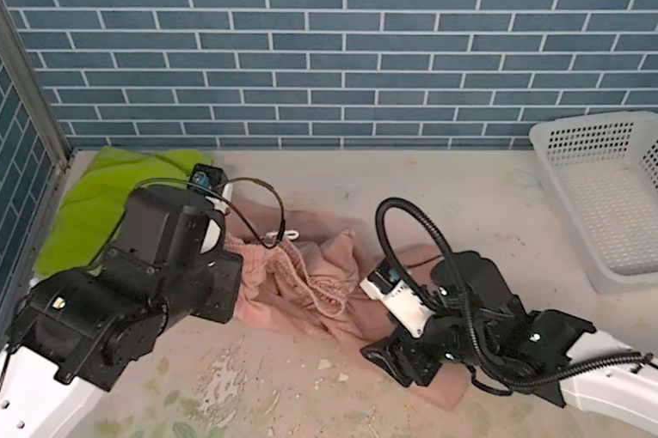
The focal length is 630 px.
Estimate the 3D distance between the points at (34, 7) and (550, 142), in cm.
92.8
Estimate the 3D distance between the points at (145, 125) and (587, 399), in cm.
96.8
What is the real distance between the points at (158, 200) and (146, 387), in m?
0.541
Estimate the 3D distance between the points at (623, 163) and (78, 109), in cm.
105.2
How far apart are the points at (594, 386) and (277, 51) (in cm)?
78.1
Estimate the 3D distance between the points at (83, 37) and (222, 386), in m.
0.639
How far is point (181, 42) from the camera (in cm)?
109.5
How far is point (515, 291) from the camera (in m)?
1.052
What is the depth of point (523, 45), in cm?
110.0
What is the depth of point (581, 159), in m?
1.205
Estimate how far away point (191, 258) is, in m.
0.526
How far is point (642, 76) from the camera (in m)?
1.151
